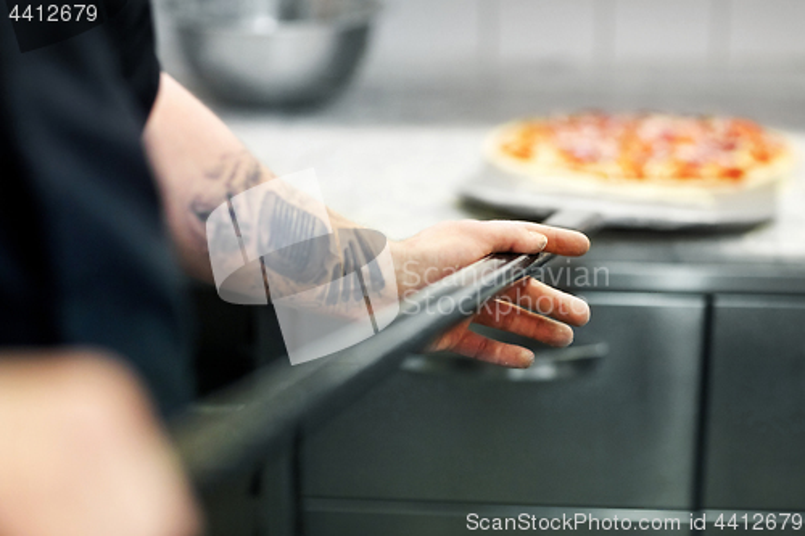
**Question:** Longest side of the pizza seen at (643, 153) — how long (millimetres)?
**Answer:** 324 mm end to end.

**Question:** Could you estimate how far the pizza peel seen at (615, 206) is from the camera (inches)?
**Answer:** About 44.8 in.

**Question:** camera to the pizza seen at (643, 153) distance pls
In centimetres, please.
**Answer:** It's 130.5 cm away.

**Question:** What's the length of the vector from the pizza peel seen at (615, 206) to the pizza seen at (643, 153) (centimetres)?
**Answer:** About 18.9 cm.

